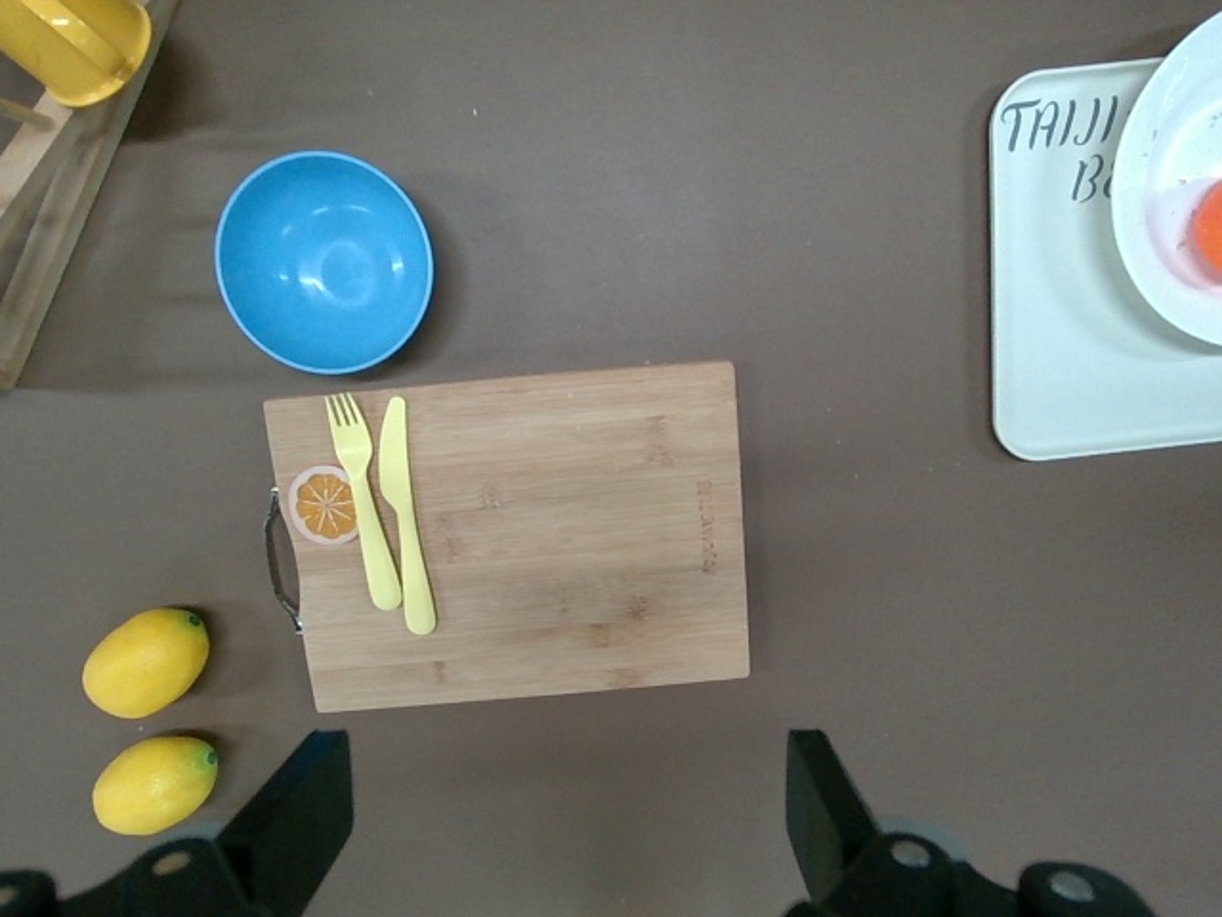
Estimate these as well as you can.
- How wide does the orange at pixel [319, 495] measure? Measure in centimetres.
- 4.7 cm
